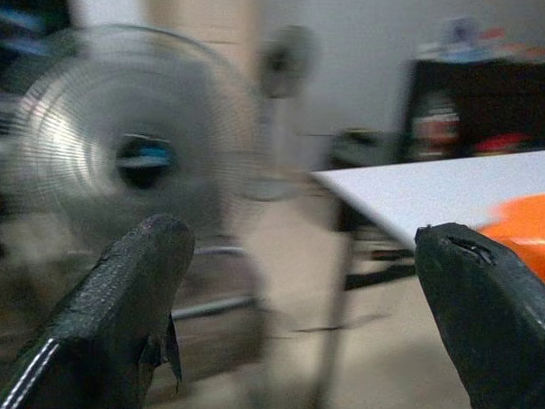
Roughly how far is the spot at [225, 145] from the spot at [108, 301] in the actual scene? Answer in a sentence.
=> The straight-line distance between the spot at [225, 145] and the spot at [108, 301] is 76.4 cm.
I need to know if the spot at [151, 271] is closer than 10 cm to the camera.
=> Yes
which one closer to camera, the spot at [507, 301] or the spot at [524, 248]? Answer in a sentence.
=> Looking at the spot at [507, 301] and the spot at [524, 248], what sits nearer the lens is the spot at [507, 301].
